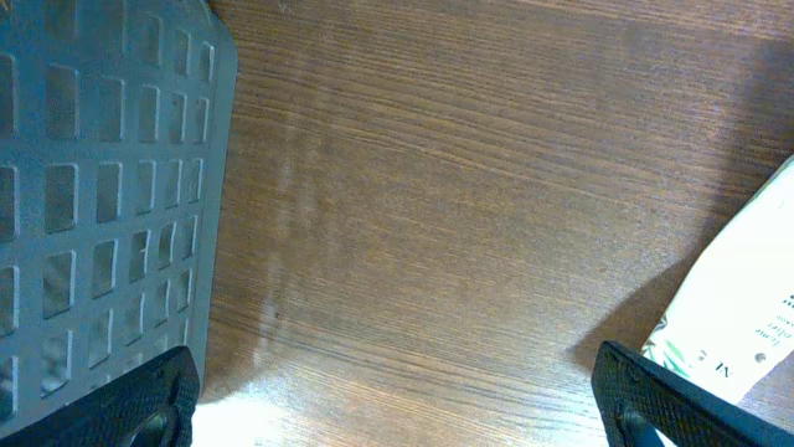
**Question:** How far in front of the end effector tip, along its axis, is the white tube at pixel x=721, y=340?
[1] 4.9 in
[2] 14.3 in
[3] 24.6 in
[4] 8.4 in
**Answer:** [1] 4.9 in

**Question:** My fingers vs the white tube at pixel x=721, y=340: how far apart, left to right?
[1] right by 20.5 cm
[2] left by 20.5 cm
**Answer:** [1] right by 20.5 cm

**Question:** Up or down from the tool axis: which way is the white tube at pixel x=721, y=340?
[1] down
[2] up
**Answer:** [1] down

